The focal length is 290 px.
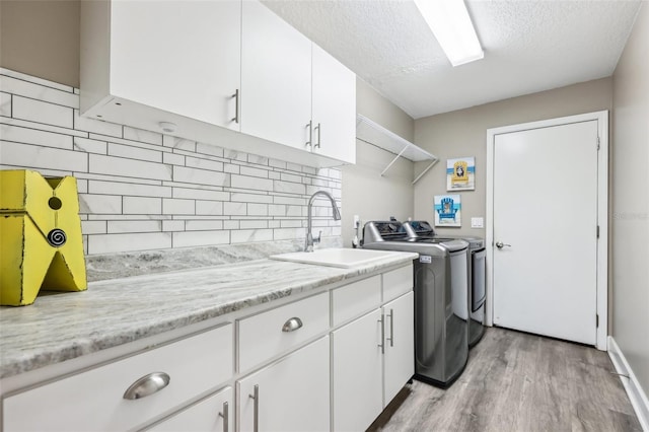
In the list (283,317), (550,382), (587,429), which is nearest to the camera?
(283,317)

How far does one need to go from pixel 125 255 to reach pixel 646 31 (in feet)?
9.41

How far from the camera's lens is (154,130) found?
123cm

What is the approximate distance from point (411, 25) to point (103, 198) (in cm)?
197

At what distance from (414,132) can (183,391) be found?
3.56 m

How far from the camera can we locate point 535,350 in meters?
2.53

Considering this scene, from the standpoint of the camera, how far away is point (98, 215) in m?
1.10

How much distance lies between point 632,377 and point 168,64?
119 inches

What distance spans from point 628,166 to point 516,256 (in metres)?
1.18

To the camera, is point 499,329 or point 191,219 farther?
point 499,329

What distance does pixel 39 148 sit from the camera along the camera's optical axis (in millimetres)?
982

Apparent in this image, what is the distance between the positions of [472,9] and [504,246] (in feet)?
7.25

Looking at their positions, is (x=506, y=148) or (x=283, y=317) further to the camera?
(x=506, y=148)

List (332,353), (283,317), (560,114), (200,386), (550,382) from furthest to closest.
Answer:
1. (560,114)
2. (550,382)
3. (332,353)
4. (283,317)
5. (200,386)

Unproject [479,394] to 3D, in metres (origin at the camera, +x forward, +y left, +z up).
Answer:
(1.87, -0.98, -1.14)

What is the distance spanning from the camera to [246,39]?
1.27 metres

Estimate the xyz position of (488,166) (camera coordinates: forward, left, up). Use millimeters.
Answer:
(3094, -1721, 517)

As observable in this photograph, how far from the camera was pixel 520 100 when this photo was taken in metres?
2.96

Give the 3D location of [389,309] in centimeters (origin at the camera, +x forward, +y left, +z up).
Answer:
(162, -36, -52)

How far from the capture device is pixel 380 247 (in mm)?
2195

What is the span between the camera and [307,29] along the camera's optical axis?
6.50 feet

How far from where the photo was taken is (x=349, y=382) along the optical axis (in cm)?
131

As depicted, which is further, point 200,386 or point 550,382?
point 550,382
